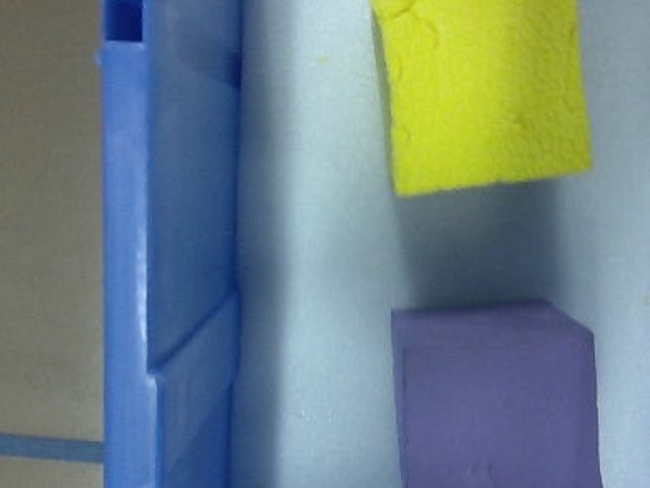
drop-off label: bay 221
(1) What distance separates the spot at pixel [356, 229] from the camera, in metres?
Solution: Approx. 0.284 m
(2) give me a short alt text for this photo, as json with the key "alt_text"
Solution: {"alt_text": "a yellow sponge-like block and a purple block on a pale surface beside a blue plastic wall"}
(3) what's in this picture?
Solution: it's a close-up of a textured yellow block and a smooth purple block on a pale surface, with a blue plastic edge along the left.
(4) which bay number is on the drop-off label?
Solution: the label says bay 221.
